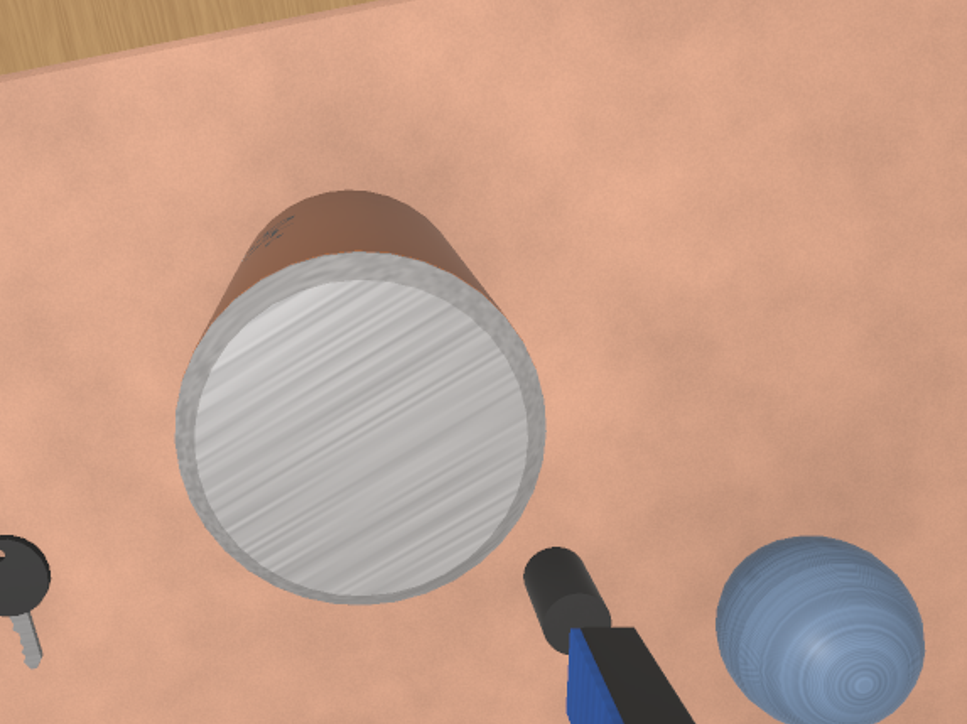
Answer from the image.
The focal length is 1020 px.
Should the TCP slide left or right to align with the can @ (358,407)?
Pretty sure it's right.
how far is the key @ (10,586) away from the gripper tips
Around 0.209 metres, I'd say.
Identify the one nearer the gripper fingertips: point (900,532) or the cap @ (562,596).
The cap @ (562,596) sits closer.
